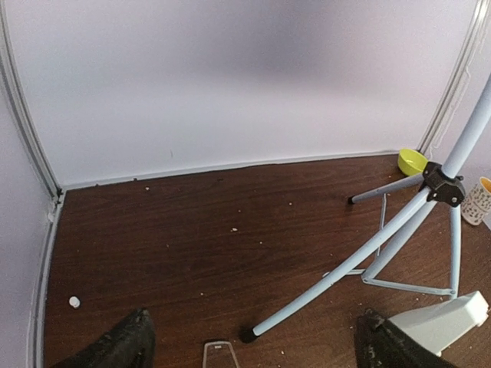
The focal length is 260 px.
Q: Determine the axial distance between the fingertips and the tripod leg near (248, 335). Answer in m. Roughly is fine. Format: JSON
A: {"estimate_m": 0.15}
